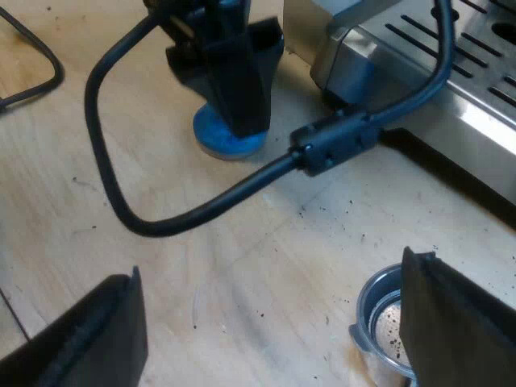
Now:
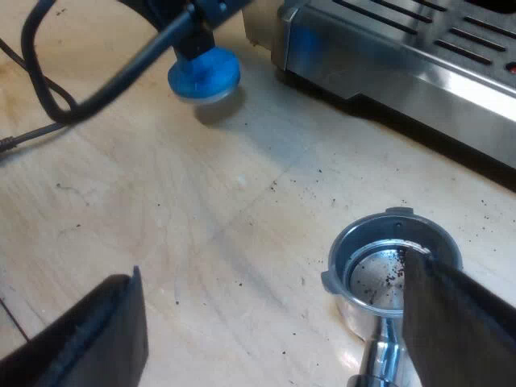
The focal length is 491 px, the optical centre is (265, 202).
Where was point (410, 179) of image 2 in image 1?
[443, 224]
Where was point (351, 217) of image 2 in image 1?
[381, 256]
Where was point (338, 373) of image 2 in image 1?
out of view
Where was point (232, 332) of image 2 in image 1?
[251, 367]
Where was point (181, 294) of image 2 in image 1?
[199, 318]
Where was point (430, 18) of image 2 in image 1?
[486, 63]
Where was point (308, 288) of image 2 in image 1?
[332, 328]
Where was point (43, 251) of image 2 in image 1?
[54, 250]
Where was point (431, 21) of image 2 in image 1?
[487, 66]
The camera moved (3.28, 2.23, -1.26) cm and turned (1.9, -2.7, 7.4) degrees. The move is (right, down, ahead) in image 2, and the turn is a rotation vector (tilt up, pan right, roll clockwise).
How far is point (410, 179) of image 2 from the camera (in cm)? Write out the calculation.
Match in image 1: (443, 224)
Lens distortion: small
Corrected for the turn = (443, 224) rotated by (-1.9, 2.7, -7.4) degrees = (472, 216)
Disparity in x = 472 − 410 = 62 px
Pixels from centre = 472 − 265 = 207 px
Depth = (focal length × move right − pixels from centre × move ahead) / disparity = (491 × 3.28 − 207 × (-1.26)) / 62 = (1610.48 − (-260.82)) / 62 = 1871.3 / 62 = 30.2 cm
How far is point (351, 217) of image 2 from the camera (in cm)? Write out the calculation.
Match in image 1: (381, 256)
Lens distortion: small
Corrected for the turn = (381, 256) rotated by (-1.9, 2.7, -7.4) degrees = (413, 256)
Disparity in x = 413 − 351 = 62 px
Pixels from centre = 413 − 265 = 148 px
Depth = (focal length × move right − pixels from centre × move ahead) / disparity = (491 × 3.28 − 148 × (-1.26)) / 62 = (1610.48 − (-186.48)) / 62 = 1796.96 / 62 = 29.0 cm
